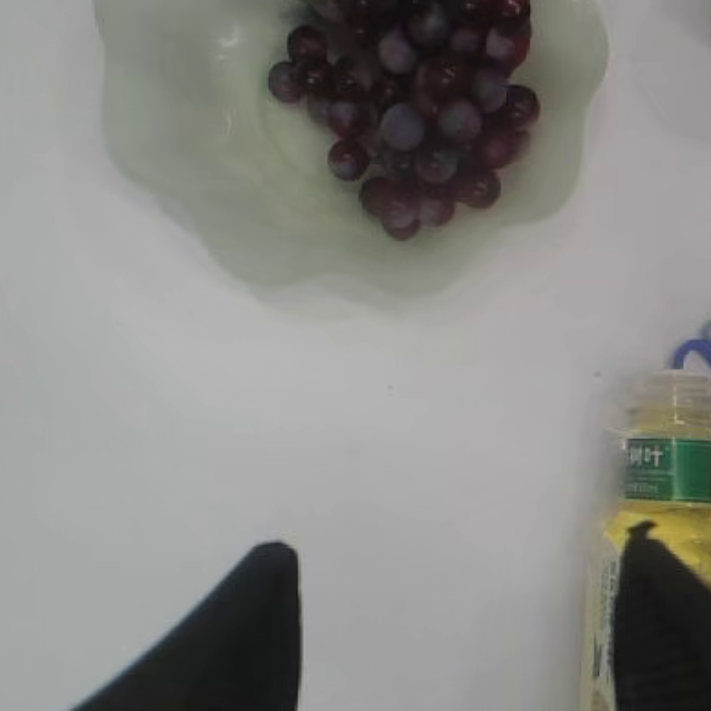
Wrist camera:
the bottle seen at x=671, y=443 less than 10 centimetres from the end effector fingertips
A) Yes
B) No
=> B
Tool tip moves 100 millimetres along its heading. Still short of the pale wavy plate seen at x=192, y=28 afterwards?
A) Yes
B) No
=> A
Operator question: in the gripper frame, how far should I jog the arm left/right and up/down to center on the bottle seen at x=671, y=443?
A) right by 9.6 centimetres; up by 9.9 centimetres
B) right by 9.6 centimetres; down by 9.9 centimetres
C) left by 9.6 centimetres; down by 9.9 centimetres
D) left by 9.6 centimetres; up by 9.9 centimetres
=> B
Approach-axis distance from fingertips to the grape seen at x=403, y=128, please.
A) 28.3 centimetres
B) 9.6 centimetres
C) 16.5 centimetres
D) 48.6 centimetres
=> A
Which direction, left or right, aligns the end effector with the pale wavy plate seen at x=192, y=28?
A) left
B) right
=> A
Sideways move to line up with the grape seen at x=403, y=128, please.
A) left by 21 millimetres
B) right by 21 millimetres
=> A
